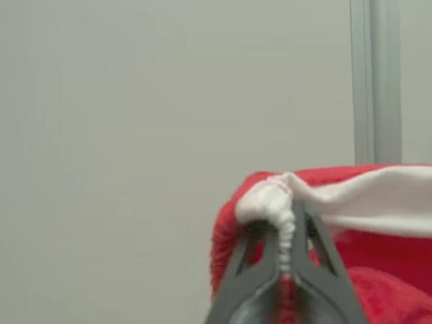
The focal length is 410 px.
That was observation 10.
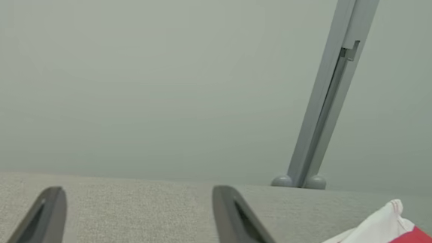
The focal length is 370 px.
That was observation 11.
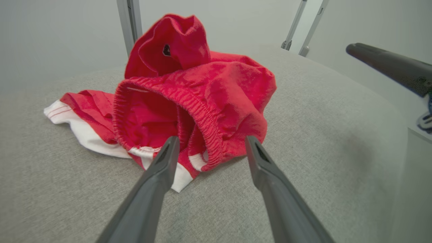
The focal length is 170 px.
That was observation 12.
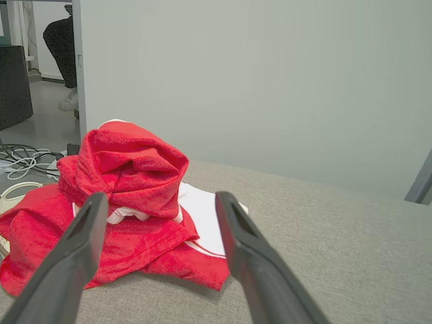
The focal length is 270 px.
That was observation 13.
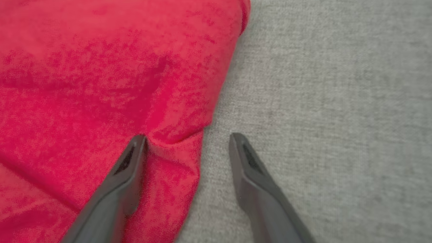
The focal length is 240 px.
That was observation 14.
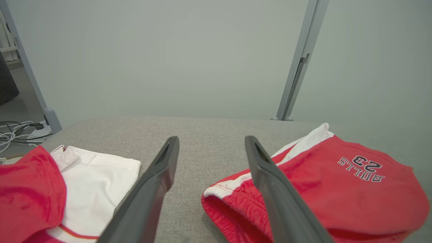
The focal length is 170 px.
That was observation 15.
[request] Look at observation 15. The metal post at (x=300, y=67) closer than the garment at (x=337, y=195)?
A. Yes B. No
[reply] B.
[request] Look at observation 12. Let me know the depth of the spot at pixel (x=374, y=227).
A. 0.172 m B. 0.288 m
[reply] A.
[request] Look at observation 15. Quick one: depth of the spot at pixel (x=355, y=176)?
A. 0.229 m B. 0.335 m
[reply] A.
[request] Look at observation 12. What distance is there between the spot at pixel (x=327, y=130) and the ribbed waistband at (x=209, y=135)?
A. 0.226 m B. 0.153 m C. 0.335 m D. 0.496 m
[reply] A.
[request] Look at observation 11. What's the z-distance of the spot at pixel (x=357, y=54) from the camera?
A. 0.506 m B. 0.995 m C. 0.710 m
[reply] C.
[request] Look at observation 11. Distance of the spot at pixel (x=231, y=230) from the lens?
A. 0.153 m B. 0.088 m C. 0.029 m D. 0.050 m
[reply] B.
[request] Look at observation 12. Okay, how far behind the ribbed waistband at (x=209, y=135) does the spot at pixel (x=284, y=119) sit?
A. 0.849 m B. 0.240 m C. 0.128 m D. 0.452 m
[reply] C.
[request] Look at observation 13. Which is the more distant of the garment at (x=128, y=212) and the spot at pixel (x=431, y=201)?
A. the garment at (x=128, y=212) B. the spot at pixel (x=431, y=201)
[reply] B.
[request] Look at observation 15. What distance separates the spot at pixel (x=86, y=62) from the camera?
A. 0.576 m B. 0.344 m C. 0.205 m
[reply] A.
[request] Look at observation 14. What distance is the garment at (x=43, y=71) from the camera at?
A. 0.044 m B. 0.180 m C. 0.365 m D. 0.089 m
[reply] D.
